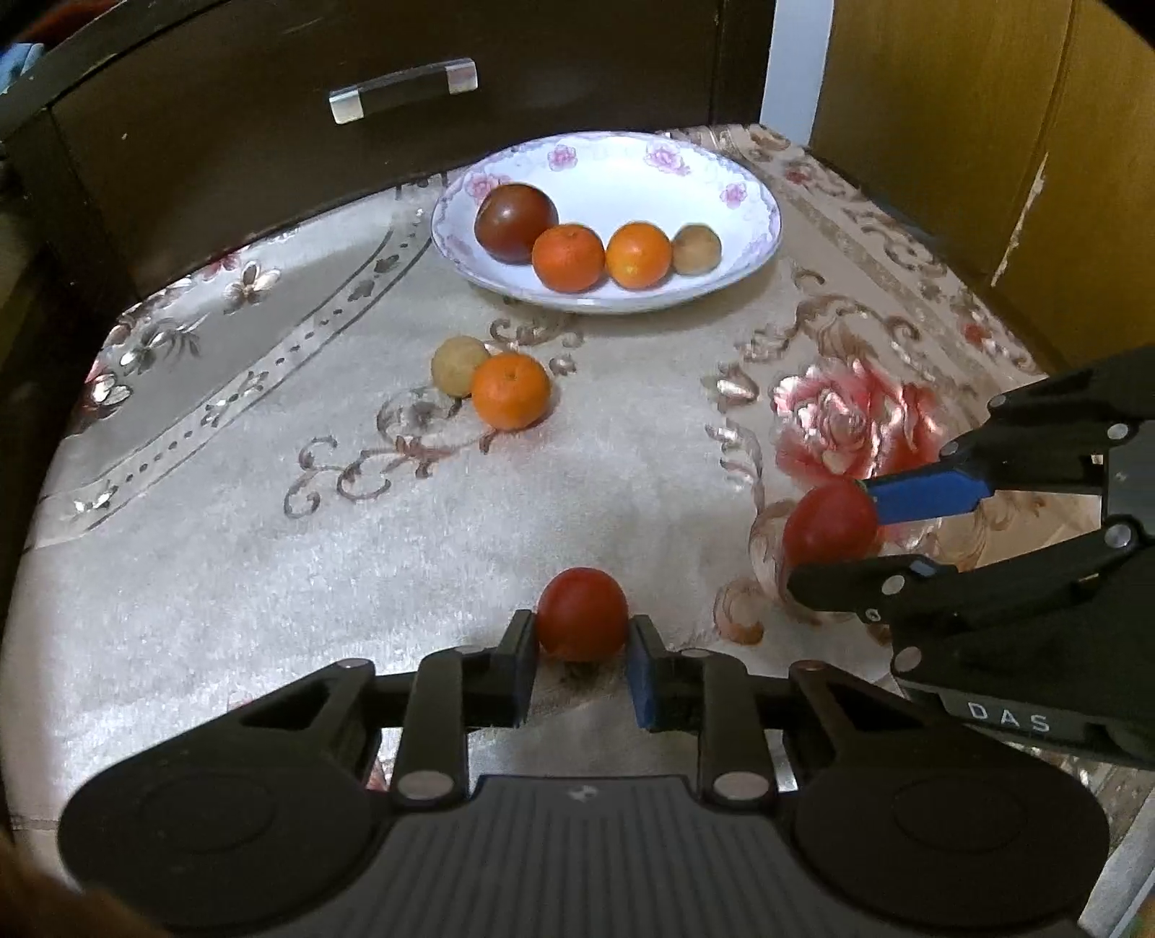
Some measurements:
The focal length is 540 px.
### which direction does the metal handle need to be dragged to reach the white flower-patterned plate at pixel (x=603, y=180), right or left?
right

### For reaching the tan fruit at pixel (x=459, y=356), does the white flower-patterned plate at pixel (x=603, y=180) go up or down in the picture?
down

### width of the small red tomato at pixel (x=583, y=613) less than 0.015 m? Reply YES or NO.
NO

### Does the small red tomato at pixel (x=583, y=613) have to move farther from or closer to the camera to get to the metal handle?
farther

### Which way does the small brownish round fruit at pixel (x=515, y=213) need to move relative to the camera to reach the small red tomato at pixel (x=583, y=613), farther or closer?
closer

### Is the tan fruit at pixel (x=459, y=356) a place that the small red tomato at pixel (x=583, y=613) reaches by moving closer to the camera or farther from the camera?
farther

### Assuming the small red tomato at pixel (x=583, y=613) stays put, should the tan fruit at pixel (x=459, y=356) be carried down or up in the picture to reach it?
down

